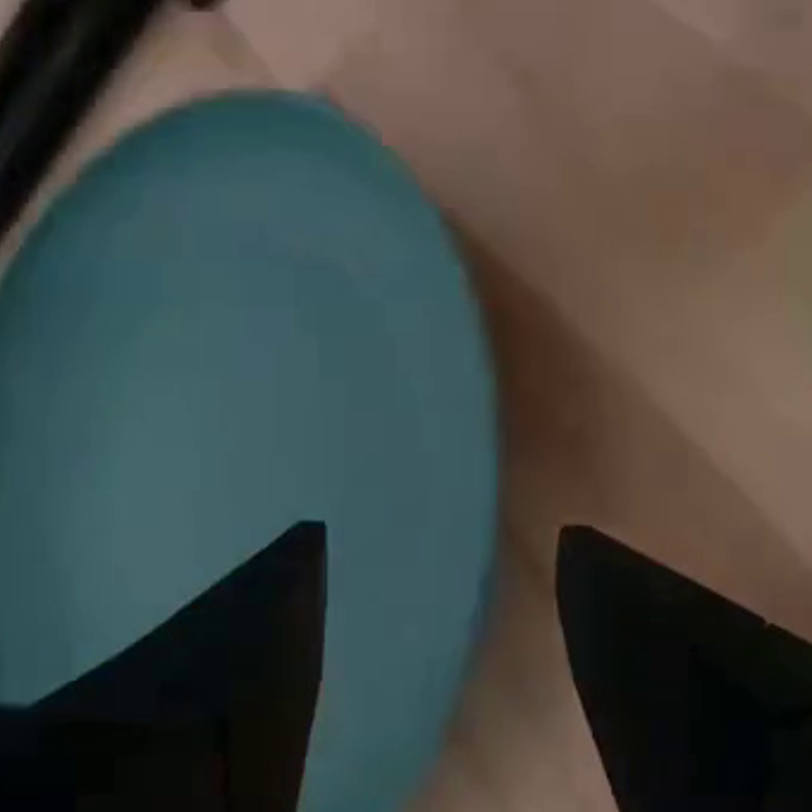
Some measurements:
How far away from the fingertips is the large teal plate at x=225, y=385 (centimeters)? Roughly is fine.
Roughly 17 centimeters.

